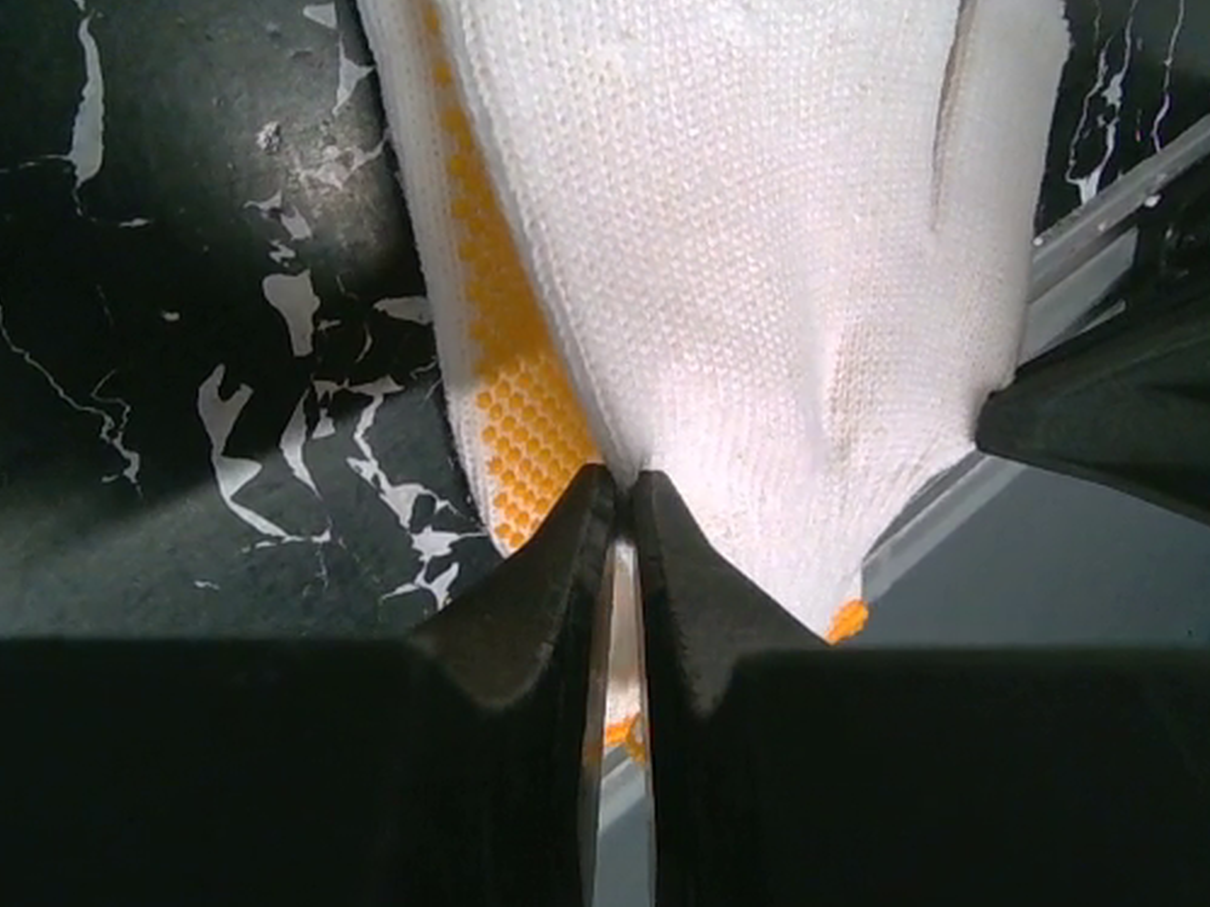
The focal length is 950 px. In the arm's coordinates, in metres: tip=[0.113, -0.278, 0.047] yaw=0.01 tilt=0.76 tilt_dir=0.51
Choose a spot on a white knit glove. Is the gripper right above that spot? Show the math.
White knit glove: at (767, 163)
Where the gripper would land: (555, 437)
Gap right in the image ≈ 0.037 m
Gap up in the image ≈ 0.042 m
Image right, in the arm's axes = (cos(yaw), sin(yaw)) = (cos(0.01), sin(0.01)) = (1.000, 0.010)
Image up, in the arm's axes = (-sin(yaw), cos(yaw)) = (-0.010, 1.000)
Move = gap right · image right + gap up · image up = 0.037 · (1.000, 0.010) + 0.042 · (-0.010, 1.000) = (0.037, 0.042) m
New position = tip + move = (0.113, -0.278) + (0.037, 0.042) = (0.150, -0.236) m
Distance to move = √(0.037² + 0.042²) = 0.056 m
Lined up (within 0.02 m)? 0.056 ≥ 0.02, so no
